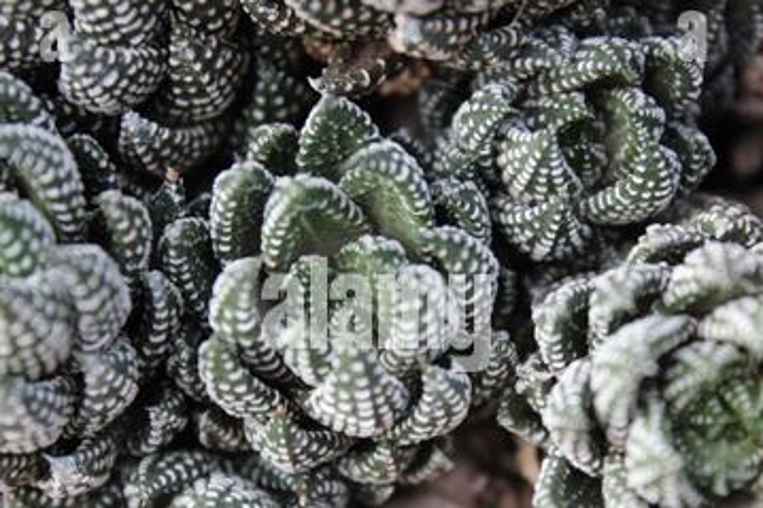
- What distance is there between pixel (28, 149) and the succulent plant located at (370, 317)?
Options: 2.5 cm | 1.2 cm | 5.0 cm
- 5.0 cm
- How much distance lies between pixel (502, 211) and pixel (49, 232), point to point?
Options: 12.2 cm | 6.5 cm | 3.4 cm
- 6.5 cm
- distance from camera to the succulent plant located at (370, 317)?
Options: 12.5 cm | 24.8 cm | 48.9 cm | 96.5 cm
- 24.8 cm
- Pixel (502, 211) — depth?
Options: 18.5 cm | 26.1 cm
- 26.1 cm
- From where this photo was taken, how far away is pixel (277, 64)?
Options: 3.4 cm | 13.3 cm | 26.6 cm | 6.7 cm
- 26.6 cm
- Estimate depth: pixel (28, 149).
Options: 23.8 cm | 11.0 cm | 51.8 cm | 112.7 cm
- 23.8 cm
